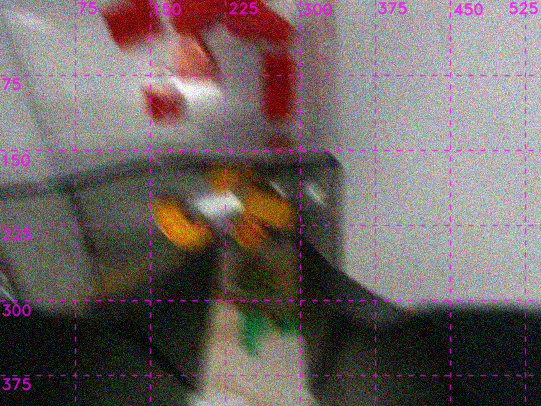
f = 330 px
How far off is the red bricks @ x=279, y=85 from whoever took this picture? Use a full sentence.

The z-distance from the camera to the red bricks @ x=279, y=85 is 17.5 cm.

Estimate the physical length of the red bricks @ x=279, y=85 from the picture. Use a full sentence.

The span of the red bricks @ x=279, y=85 along its longest direction is 3.4 cm.

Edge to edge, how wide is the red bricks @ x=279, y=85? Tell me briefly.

For the red bricks @ x=279, y=85, the width is 1.6 cm.

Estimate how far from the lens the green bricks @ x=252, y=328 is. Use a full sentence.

The photo places the green bricks @ x=252, y=328 at a depth of 23.2 cm.

